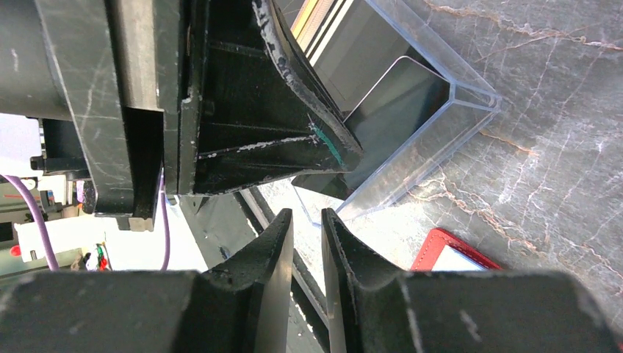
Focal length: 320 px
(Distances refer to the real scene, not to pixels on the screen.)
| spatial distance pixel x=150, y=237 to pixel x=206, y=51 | 545 mm |
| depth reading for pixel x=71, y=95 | 66 mm |
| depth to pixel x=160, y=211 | 487 mm |
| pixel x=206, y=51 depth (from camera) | 79 mm |
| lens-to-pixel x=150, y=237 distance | 545 mm |
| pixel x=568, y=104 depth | 134 mm |
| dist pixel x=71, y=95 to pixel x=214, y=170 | 61 mm |
